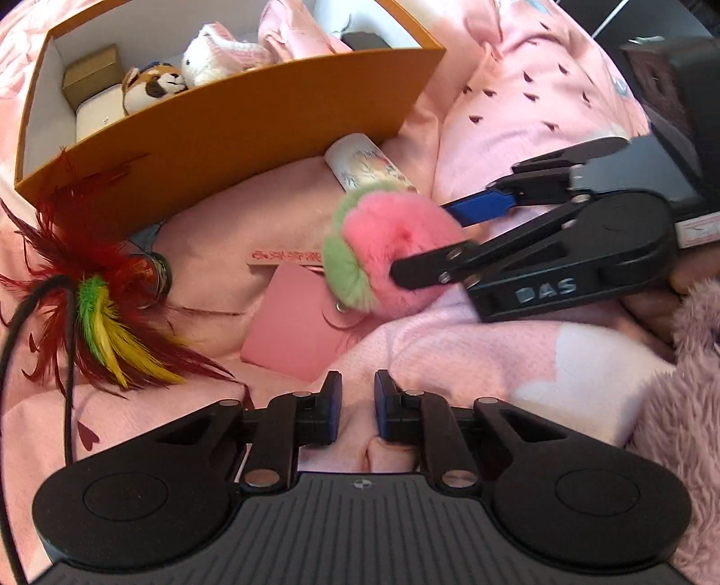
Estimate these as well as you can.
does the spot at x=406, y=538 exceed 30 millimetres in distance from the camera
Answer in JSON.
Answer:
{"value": true}
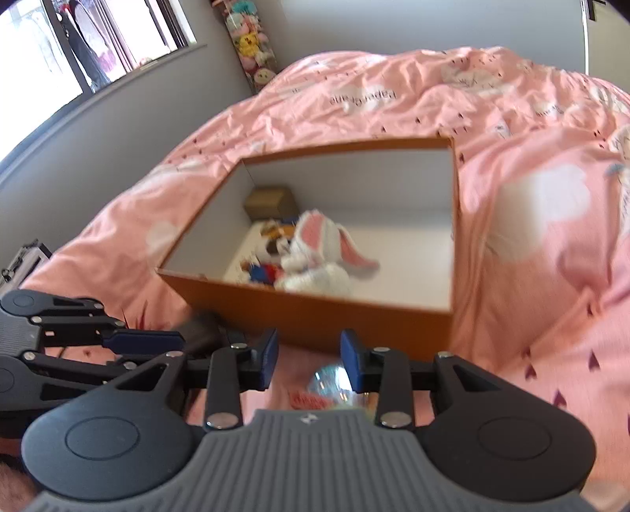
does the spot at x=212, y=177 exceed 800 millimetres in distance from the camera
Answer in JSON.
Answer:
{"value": false}
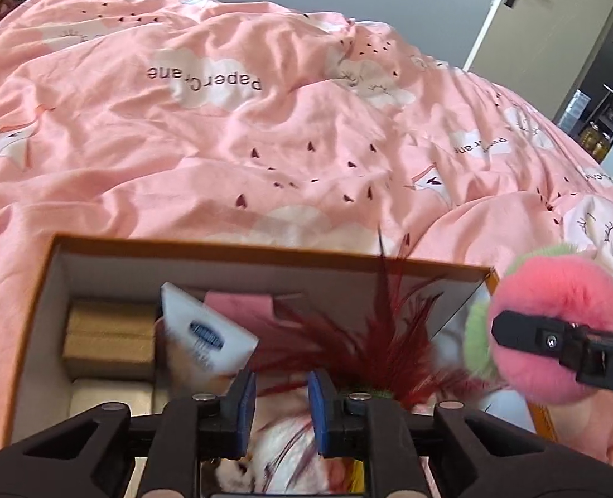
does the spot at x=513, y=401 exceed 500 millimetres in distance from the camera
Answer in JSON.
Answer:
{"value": false}
